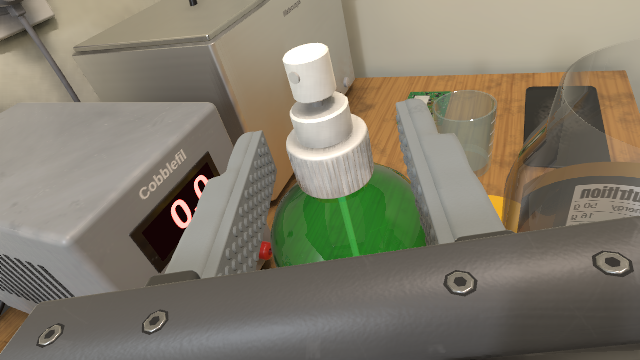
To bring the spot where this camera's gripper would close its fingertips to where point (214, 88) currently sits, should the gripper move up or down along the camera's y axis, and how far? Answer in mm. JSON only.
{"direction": "up", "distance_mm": 62}

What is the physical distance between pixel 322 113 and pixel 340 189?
28 millimetres

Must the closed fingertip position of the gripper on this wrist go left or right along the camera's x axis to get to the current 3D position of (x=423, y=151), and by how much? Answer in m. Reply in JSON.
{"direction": "right", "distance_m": 0.024}

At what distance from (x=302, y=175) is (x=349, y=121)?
0.026 m

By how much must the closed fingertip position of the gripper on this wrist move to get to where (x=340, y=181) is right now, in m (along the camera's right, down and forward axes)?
(0.002, 0.017, -0.015)

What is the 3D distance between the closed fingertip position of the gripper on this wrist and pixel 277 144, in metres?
0.252

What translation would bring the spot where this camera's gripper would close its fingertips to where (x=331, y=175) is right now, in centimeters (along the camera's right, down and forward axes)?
(-0.1, 1.5, -1.7)

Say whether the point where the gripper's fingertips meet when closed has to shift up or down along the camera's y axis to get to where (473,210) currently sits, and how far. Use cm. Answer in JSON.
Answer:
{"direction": "down", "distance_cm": 2.3}

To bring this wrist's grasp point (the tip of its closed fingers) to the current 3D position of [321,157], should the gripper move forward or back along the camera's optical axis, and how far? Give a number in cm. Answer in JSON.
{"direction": "back", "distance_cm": 2.1}

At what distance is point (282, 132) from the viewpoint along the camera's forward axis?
0.405 m

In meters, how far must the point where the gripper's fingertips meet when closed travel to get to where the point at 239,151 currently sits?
0.037

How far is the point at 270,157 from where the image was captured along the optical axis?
15.2cm

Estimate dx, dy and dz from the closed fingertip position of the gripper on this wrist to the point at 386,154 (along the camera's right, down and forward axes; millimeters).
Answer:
(71, -13, 289)

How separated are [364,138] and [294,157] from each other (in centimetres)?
2.6

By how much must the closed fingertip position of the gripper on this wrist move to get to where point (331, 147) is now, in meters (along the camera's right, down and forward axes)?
(-0.001, 0.005, -0.018)

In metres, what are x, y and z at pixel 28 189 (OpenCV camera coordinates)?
(-0.171, 0.006, 0.227)

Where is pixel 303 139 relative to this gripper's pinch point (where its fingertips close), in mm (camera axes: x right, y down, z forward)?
(-11, 2, -17)

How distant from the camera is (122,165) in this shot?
0.224 m

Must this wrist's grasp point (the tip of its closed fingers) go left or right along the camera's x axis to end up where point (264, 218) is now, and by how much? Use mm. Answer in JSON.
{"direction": "left", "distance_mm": 24}

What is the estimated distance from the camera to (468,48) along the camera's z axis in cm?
54.6
